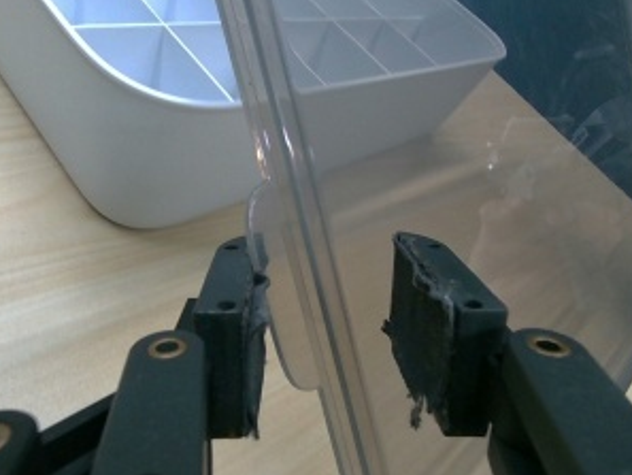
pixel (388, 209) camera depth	0.171 m
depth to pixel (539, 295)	0.206 m
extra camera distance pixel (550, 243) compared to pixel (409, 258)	0.128 m
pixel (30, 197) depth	0.190 m
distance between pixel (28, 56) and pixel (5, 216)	0.065 m
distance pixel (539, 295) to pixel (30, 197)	0.223 m
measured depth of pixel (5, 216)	0.180 m
